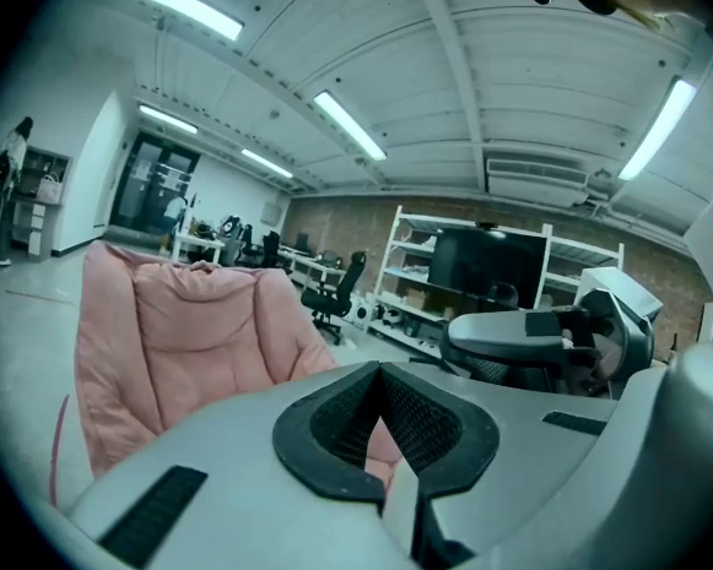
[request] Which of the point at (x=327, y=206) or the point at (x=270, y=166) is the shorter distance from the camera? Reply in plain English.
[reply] The nearer to the camera, of the point at (x=327, y=206) and the point at (x=270, y=166), is the point at (x=270, y=166).
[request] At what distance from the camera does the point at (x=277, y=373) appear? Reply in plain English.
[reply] Along the camera's viewing axis, the point at (x=277, y=373) is 0.55 m out.
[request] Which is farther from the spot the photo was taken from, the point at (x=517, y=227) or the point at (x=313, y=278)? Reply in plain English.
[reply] Given the point at (x=517, y=227) and the point at (x=313, y=278), the farther one from the lens is the point at (x=313, y=278).
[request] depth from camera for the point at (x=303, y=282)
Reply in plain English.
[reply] From the viewpoint of this photo, the point at (x=303, y=282) is 4.20 m away.
